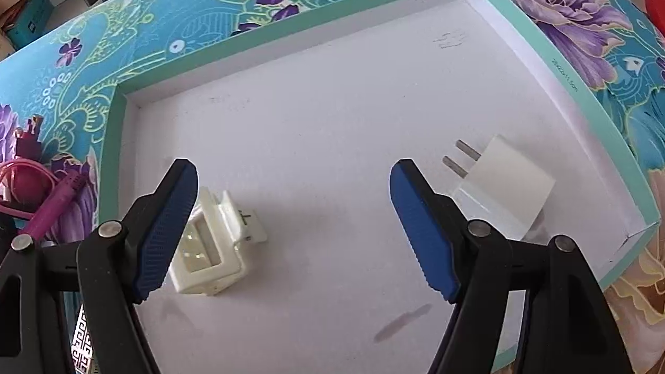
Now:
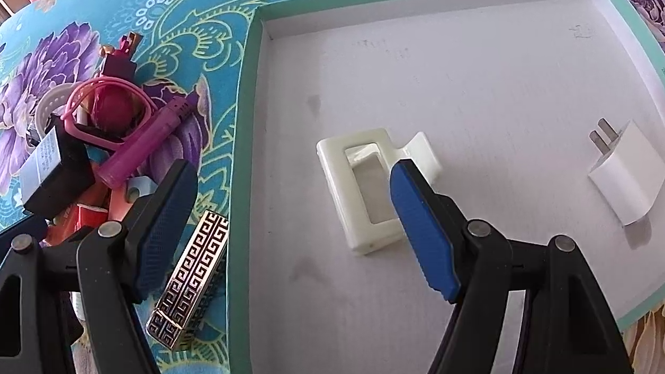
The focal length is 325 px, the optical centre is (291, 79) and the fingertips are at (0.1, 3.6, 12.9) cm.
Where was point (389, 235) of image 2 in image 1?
[224, 276]
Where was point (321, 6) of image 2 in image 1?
[175, 71]
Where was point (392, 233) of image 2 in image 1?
[226, 274]
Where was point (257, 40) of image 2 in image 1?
[119, 114]
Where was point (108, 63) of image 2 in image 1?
[18, 146]
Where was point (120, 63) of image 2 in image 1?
[28, 144]
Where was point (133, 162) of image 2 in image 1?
[41, 230]
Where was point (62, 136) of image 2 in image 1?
out of view
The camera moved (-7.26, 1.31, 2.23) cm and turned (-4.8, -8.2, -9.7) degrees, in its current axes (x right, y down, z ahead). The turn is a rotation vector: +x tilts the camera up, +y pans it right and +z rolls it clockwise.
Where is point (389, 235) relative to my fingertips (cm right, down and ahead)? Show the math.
Same point in image 1: (224, 276)
Lens distortion: too large to triangulate
Depth by eye ≈ 11.4 cm
Right of the camera ≈ 3.9 cm
Down from the camera ≈ 6.1 cm
Offset = (right, down, depth) - fingertips = (3.9, 6.1, 11.4) - (0.1, 3.6, 12.9) = (3.8, 2.5, -1.5) cm
Between the fingers? no
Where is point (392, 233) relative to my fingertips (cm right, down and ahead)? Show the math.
Same point in image 1: (226, 274)
Lens distortion: too large to triangulate
Depth by eye ≈ 11.5 cm
Right of the camera ≈ 4.0 cm
Down from the camera ≈ 6.1 cm
Offset = (right, down, depth) - fingertips = (4.0, 6.1, 11.5) - (0.1, 3.6, 12.9) = (3.9, 2.5, -1.4) cm
Between the fingers? no
